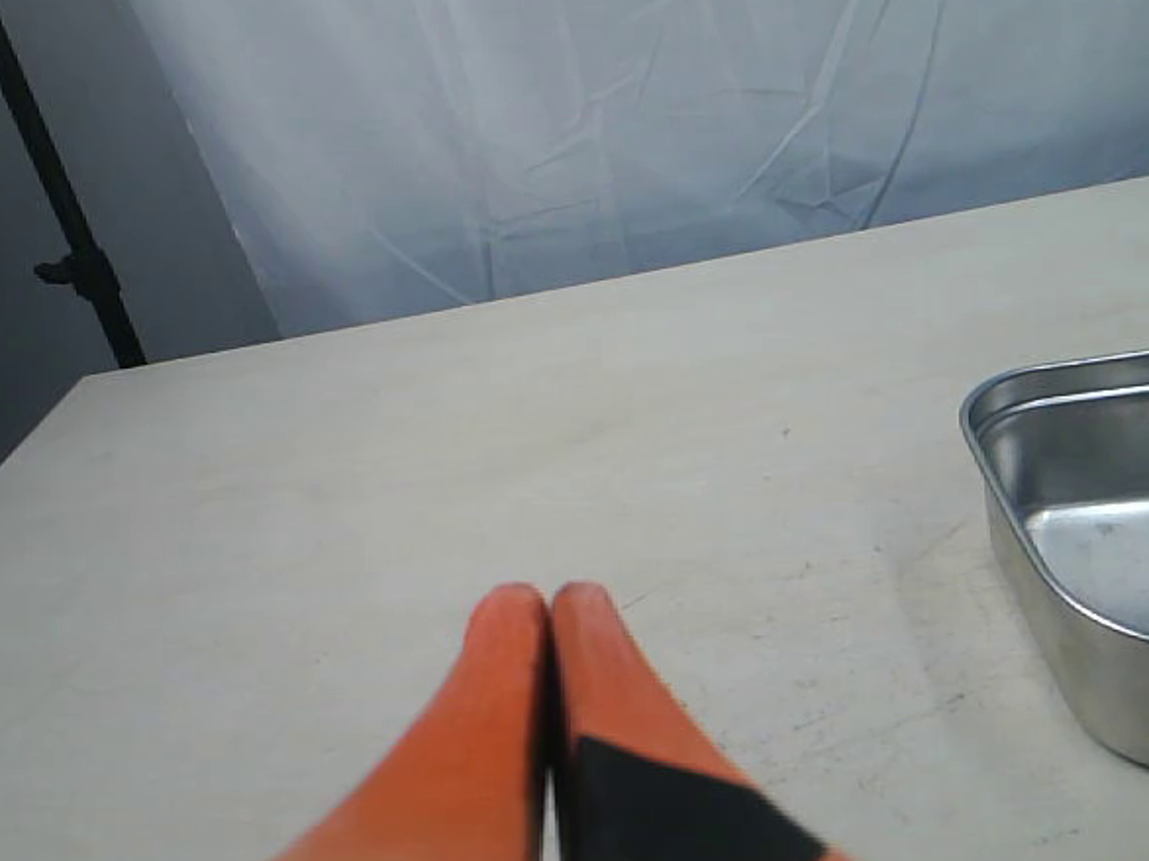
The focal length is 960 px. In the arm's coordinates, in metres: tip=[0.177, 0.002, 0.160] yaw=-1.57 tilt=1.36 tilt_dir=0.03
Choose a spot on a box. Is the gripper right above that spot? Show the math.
Box: pixel (1069, 644)
Spot straight below the gripper: below the image
Offset right in the image ≈ 0.135 m
Offset up in the image ≈ 0.125 m
Image right, in the arm's axes = (cos(yaw), sin(yaw)) = (cos(-1.57), sin(-1.57)) = (0.001, -1.000)
Image up, in the arm's axes = (-sin(yaw), cos(yaw)) = (1.000, 0.001)
Move = offset right × image right + offset up × image up = 0.135 × (0.001, -1.000) + 0.125 × (1.000, 0.001) = (0.125, -0.135) m
Goal = tip + move = (0.177, 0.002) + (0.125, -0.135) = (0.302, -0.133) m
Length of the move = √(0.125² + (-0.135)²) = 0.184 m
Lined up (within 0.02 m)? 0.184 ≥ 0.02, so no
